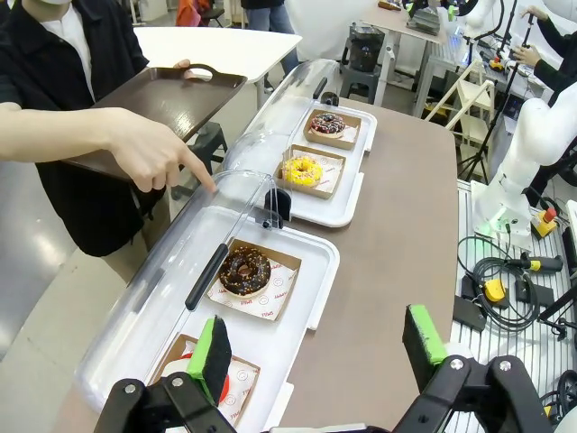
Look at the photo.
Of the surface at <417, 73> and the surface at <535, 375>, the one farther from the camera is the surface at <417, 73>.
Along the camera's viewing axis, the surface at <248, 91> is 2.69 m out.
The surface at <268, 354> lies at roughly 0.50 m from the camera.
